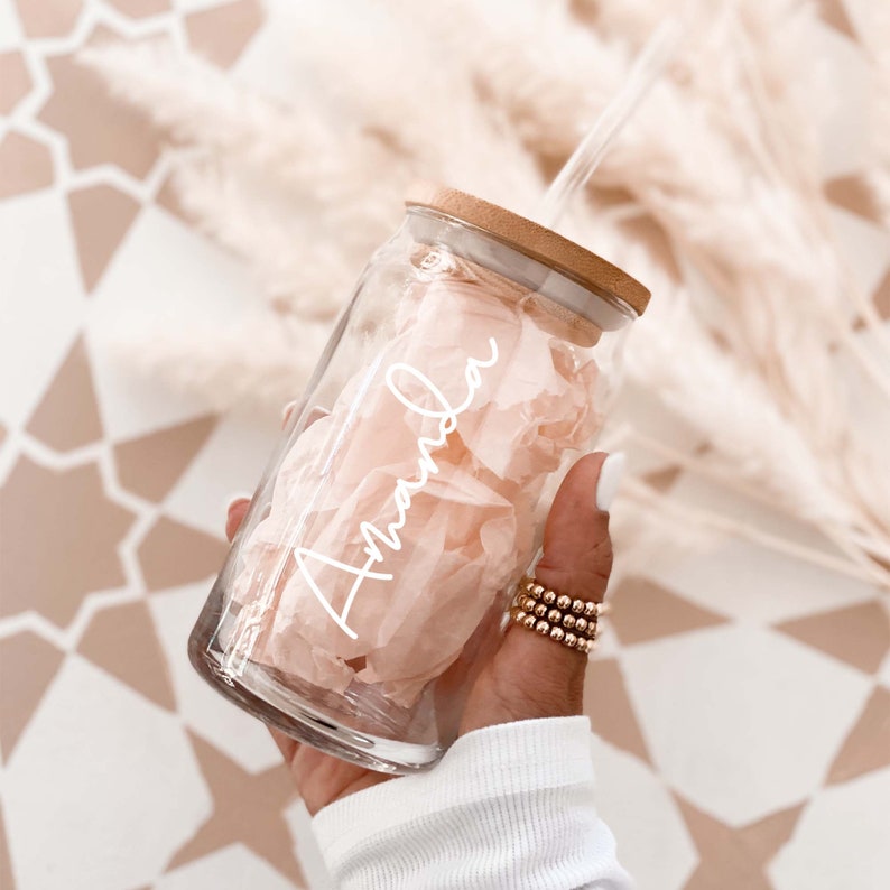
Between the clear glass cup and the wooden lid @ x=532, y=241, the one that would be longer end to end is the clear glass cup.
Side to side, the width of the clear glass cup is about 7 cm.
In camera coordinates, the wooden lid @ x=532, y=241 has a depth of 30 cm.
